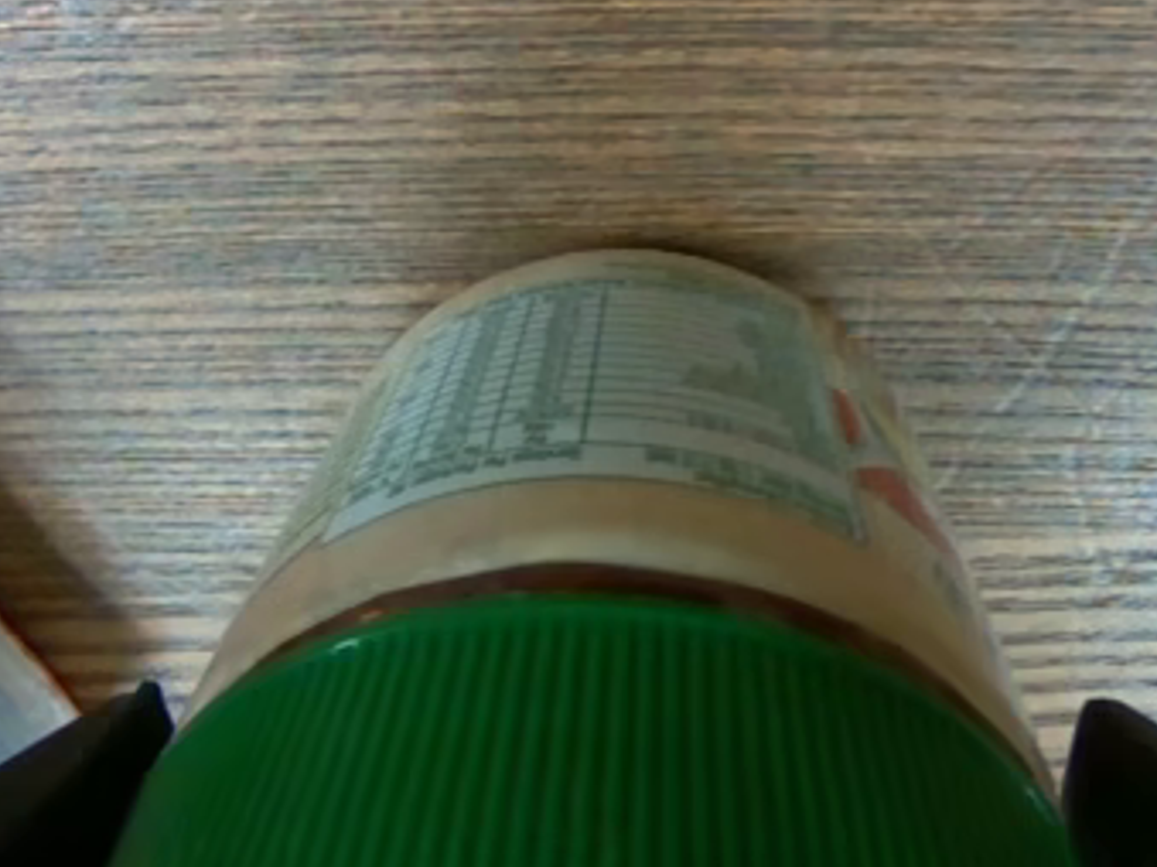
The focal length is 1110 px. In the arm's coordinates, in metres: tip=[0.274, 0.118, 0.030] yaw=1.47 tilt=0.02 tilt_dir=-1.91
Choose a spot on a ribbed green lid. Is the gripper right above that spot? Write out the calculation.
Ribbed green lid: pixel (534, 776)
Going straight down, the gripper lands at: (626, 489)
Error right in the image ≈ -0.003 m
Error up in the image ≈ 0.024 m (measured in the arm's xy plane; from this camera angle, the point appears below the landing spot)
Image right, in the arm's axes = (cos(yaw), sin(yaw)) = (cos(1.47), sin(1.47)) = (0.101, 0.995)
Image up, in the arm's axes = (-sin(yaw), cos(yaw)) = (-0.995, 0.101)
Move = error right × image right + error up × image up = -0.003 × (0.101, 0.995) + 0.024 × (-0.995, 0.101) = (-0.024, -0.001) m
Target = tip + move = (0.274, 0.118) + (-0.024, -0.001) = (0.250, 0.117) m
Distance to move = √((-0.024)² + (-0.001)²) = 0.024 m
Lined up (within 0.02 m)? 0.024 ≥ 0.02, so no
